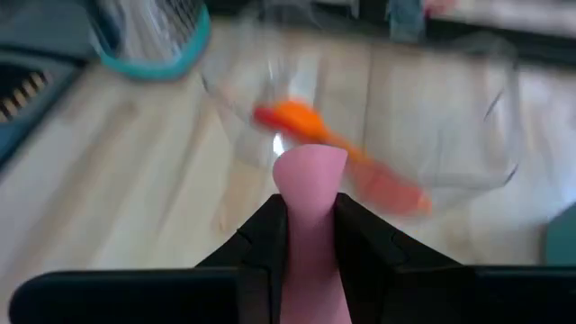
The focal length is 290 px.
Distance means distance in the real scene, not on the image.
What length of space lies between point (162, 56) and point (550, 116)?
48.6 centimetres

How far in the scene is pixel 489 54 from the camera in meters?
0.413

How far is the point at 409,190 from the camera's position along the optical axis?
0.302 metres

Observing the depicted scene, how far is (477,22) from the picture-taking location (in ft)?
1.406

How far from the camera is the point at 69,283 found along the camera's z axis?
0.114ft

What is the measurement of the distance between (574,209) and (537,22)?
1.109 ft

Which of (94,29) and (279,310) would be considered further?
(94,29)

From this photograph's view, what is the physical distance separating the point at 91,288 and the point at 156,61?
1.242ft

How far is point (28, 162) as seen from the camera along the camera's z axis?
30.7 centimetres

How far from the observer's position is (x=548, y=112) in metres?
0.362

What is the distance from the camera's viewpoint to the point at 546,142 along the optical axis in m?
0.339

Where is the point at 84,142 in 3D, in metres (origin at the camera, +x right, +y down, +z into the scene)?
(-0.225, -0.019, 0.322)

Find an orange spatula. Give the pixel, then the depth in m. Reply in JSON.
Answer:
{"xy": [310, 130], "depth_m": 0.333}

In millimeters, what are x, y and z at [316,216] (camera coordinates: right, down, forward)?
(9, 18, 92)

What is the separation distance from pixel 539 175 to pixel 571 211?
0.073 meters

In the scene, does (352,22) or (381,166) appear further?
(352,22)

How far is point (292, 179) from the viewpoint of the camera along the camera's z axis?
0.097m

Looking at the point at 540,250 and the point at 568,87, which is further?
the point at 568,87
